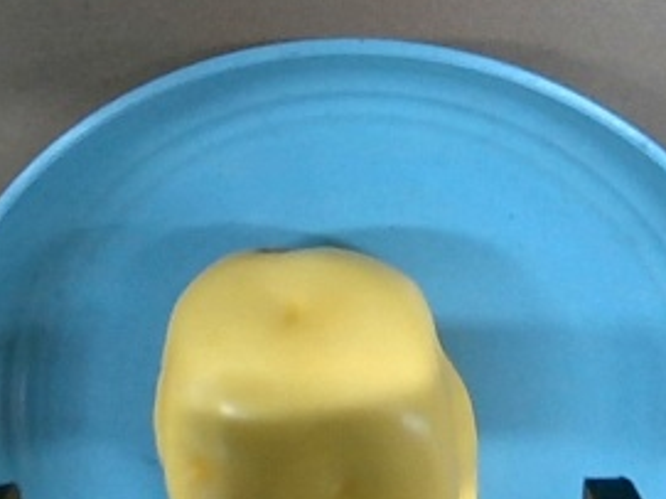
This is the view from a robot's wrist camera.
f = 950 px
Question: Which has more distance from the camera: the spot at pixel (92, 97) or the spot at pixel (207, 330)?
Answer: The spot at pixel (92, 97).

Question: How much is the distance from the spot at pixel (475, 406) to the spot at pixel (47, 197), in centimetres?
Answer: 10.6 cm.

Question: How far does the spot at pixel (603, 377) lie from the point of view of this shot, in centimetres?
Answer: 21.4 cm.

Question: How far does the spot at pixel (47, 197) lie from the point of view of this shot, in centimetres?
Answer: 20.4 cm.

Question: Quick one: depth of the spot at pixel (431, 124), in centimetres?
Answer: 19.6 cm.

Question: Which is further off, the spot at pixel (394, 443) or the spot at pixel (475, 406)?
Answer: The spot at pixel (475, 406).

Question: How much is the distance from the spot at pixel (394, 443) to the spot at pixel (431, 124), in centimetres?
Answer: 6.5 cm.

